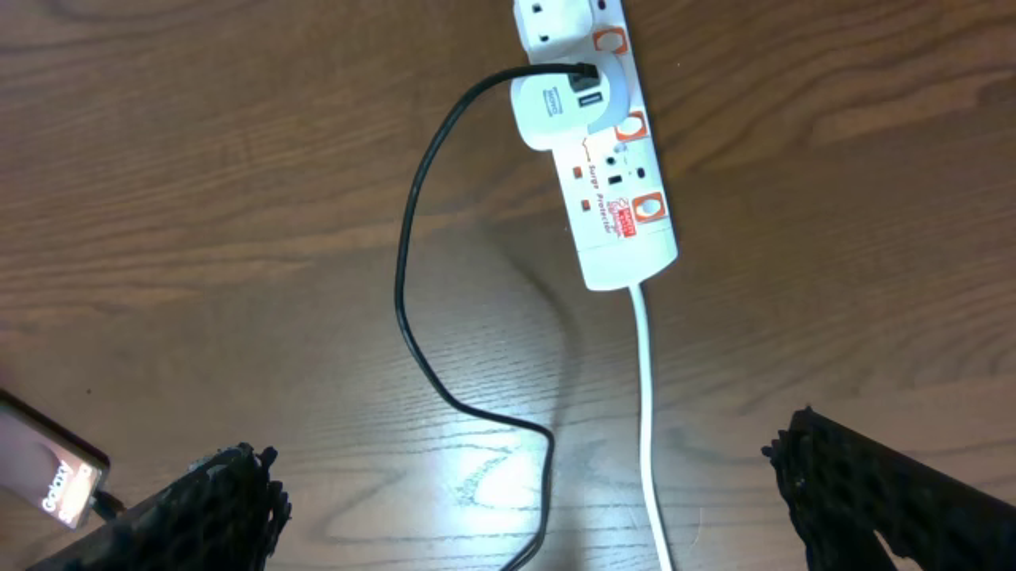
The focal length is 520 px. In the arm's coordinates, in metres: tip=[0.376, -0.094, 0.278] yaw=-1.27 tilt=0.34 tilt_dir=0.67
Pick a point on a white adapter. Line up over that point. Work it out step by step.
White adapter: pixel (580, 116)
Spot straight below the gripper: (554, 286)
Gap right in the image ≈ 0.015 m
Gap up in the image ≈ 0.108 m
Image right, in the arm's axes = (cos(yaw), sin(yaw)) = (cos(-1.27), sin(-1.27)) = (0.296, -0.955)
Image up, in the arm's axes = (-sin(yaw), cos(yaw)) = (0.955, 0.296)
Move = gap right * image right + gap up * image up = 0.015 * (0.296, -0.955) + 0.108 * (0.955, 0.296) = (0.108, 0.018) m
Target = tip + move = (0.376, -0.094) + (0.108, 0.018) = (0.484, -0.076) m
Distance to move = sqrt(0.108^2 + 0.018^2) = 0.109 m
Lined up before moving (within 0.02 m)? 0.109 >= 0.02, so no
